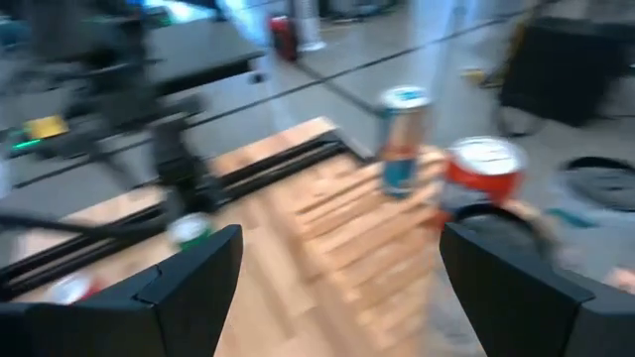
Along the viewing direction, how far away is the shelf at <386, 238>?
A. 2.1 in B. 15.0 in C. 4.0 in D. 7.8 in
B
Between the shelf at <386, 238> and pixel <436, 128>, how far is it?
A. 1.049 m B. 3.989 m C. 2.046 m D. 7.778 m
C
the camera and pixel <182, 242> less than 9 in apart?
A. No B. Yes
A
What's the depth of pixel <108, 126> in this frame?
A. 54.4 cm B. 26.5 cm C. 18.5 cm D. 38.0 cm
D
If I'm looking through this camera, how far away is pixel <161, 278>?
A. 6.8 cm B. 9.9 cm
A
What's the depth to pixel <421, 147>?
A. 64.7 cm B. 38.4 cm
B
